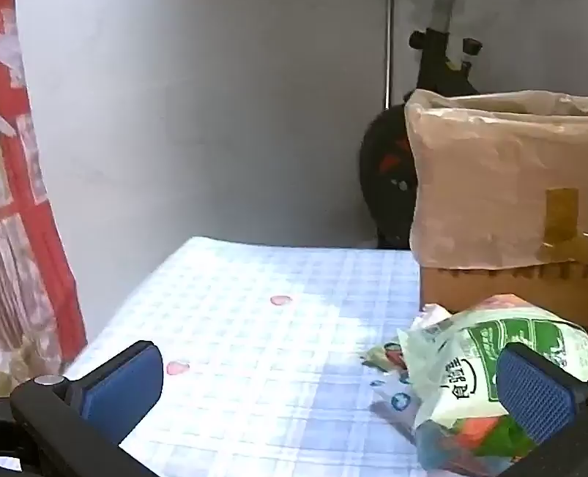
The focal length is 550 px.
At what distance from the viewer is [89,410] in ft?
0.329

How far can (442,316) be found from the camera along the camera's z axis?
0.465 meters

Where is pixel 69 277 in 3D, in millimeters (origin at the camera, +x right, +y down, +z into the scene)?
(-396, 71, 909)

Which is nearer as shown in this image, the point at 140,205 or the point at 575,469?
the point at 575,469

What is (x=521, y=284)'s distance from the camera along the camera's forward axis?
456 millimetres

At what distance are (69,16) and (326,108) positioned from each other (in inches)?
33.76

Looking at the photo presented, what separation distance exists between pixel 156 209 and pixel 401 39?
3.331 feet

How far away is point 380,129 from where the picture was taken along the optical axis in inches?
63.73

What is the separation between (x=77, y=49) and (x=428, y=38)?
91.5 cm

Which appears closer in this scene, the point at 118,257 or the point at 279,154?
the point at 118,257

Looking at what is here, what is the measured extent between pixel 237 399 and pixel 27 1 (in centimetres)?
102.7

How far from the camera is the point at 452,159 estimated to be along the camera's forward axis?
0.431 meters

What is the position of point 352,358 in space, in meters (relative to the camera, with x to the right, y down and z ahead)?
(0.057, 0.119, 0.531)

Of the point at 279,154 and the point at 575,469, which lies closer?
the point at 575,469

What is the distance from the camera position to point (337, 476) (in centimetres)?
38.8

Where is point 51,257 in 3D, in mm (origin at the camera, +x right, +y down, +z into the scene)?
(-406, 34, 852)

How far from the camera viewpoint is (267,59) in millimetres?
1510

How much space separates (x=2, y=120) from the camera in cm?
72.5

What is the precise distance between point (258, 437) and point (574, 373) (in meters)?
0.261

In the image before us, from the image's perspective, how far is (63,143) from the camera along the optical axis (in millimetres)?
1186

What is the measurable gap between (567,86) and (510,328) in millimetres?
1333

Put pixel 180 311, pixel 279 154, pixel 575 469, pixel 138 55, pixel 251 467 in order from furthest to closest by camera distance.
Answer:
pixel 279 154 > pixel 138 55 > pixel 180 311 > pixel 251 467 > pixel 575 469

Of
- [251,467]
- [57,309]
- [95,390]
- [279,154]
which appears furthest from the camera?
[279,154]
